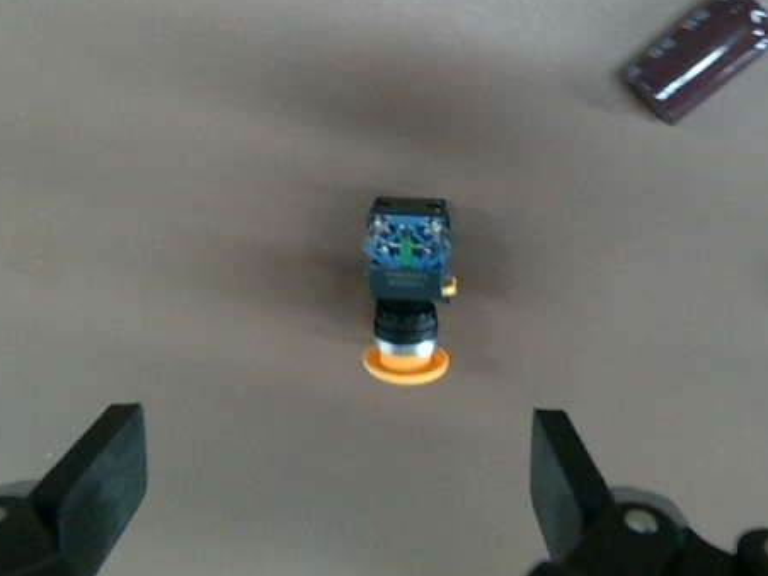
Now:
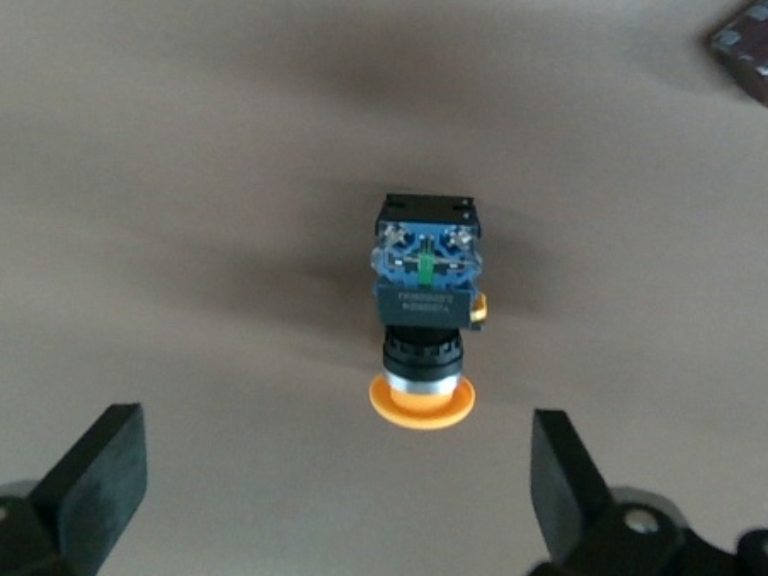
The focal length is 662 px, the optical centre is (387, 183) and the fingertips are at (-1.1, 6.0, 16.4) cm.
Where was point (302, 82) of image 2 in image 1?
[305, 109]
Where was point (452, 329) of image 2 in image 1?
[427, 302]
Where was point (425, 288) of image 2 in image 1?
[406, 268]
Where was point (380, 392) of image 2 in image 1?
[372, 358]
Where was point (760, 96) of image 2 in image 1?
[660, 116]
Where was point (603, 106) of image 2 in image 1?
[545, 126]
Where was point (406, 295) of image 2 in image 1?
[390, 274]
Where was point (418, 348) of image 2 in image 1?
[400, 317]
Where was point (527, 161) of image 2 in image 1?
[487, 169]
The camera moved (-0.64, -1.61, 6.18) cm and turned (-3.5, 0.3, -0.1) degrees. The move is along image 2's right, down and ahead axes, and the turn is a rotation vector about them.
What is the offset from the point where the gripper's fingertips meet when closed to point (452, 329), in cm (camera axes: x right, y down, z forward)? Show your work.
In image 1: (427, 302)
Lens distortion: small
Corrected for the turn = (427, 302) rotated by (3.5, -0.3, 0.1) degrees = (423, 261)
Shift in y = 261 - 329 = -68 px
Pixels from centre = 261 - 183 = 78 px
Depth = (focal length · move down - pixels from centre · move ahead) / shift = (662 · (-1.61) - 78 · 6.18) / (-68) = (-1065.82 - 482.04) / (-68) = -1547.86 / (-68) = 22.8 cm
Right of the camera = (x - centre x) · depth / focal length = (452 - 387) · 22.8 / 662 = 2.2 cm
Down from the camera = (y - centre y) · depth / focal length = (329 - 183) · 22.8 / 662 = 5.0 cm
Offset = (right, down, depth) - fingertips = (2.2, 5.0, 22.8) - (-1.1, 6.0, 16.4) = (3.3, -1.0, 6.4) cm
Would closing now pinch that exact spot? no
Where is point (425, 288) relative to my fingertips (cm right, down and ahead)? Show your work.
In image 1: (406, 268)
Lens distortion: small
Corrected for the turn = (406, 268) rotated by (3.5, -0.3, 0.1) degrees = (402, 227)
Shift in y = 227 - 288 = -61 px
Pixels from centre = 227 - 183 = 44 px
Depth = (focal length · move down - pixels from centre · move ahead) / shift = (662 · (-1.61) - 44 · 6.18) / (-61) = (-1065.82 - 271.92) / (-61) = -1337.74 / (-61) = 21.9 cm
Right of the camera = (x - centre x) · depth / focal length = (425 - 387) · 21.9 / 662 = 1.3 cm
Down from the camera = (y - centre y) · depth / focal length = (288 - 183) · 21.9 / 662 = 3.5 cm
Offset = (right, down, depth) - fingertips = (1.3, 3.5, 21.9) - (-1.1, 6.0, 16.4) = (2.4, -2.5, 5.5) cm
Would closing now pinch that exact spot? no
